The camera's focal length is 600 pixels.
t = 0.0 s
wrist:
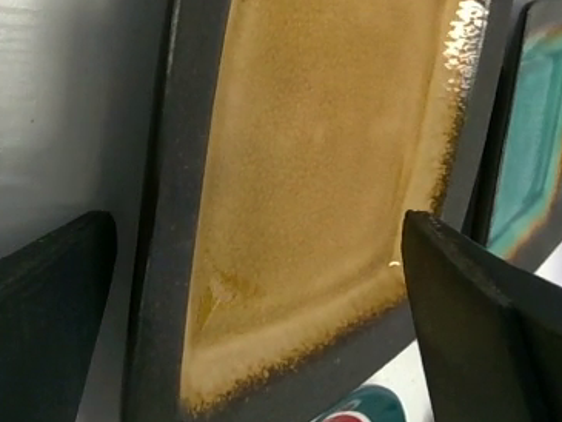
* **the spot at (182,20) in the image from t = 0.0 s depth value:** 13 cm
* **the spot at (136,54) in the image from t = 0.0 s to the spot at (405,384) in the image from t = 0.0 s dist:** 25 cm
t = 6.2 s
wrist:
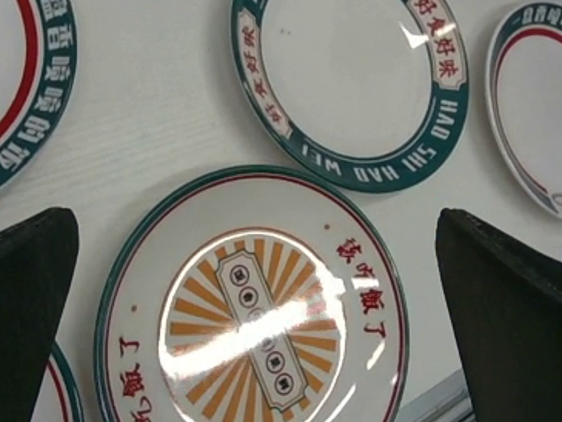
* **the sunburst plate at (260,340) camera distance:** 36 cm
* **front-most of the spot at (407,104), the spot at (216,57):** the spot at (216,57)
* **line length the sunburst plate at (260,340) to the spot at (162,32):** 19 cm
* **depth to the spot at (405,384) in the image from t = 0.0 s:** 33 cm
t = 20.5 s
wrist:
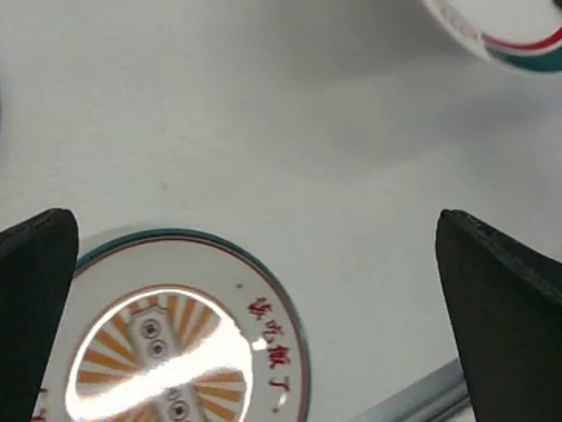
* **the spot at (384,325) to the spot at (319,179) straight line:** 13 cm
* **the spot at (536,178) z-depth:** 58 cm
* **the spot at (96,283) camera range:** 37 cm
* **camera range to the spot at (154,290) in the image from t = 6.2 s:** 33 cm
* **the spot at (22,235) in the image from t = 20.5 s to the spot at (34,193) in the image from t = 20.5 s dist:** 27 cm
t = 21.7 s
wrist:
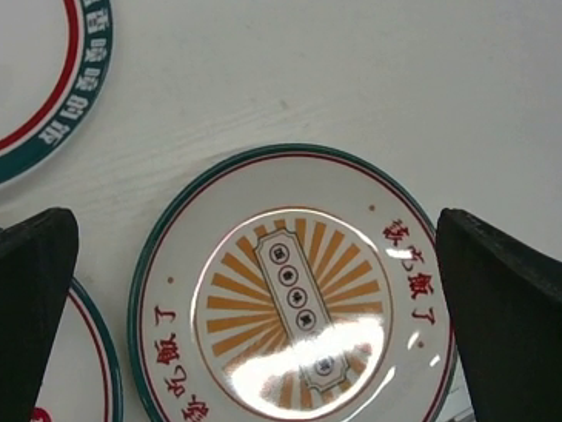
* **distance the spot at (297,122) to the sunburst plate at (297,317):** 12 cm
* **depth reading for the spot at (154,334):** 32 cm
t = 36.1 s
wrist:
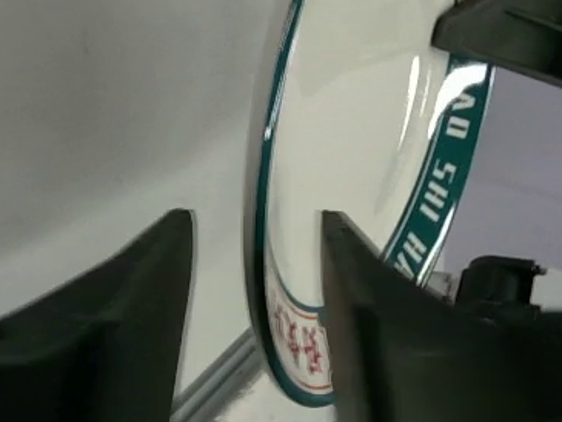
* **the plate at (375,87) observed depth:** 21 cm
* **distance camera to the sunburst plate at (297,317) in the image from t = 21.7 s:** 36 cm
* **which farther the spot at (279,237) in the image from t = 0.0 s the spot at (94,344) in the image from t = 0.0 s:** the spot at (279,237) in the image from t = 0.0 s
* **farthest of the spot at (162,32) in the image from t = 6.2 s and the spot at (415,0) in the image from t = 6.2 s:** the spot at (415,0) in the image from t = 6.2 s
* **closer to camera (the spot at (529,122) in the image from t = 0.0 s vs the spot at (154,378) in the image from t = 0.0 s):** the spot at (154,378) in the image from t = 0.0 s
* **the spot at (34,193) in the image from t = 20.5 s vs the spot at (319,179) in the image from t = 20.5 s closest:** the spot at (34,193) in the image from t = 20.5 s
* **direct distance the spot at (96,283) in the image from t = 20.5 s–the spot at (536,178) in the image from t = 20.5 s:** 42 cm
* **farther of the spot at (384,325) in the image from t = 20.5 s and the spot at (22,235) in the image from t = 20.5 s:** the spot at (384,325) in the image from t = 20.5 s
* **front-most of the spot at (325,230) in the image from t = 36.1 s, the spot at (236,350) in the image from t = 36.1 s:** the spot at (325,230) in the image from t = 36.1 s
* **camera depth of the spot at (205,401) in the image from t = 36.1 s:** 38 cm
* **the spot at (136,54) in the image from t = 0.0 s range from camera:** 14 cm
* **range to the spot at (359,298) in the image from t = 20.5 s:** 47 cm
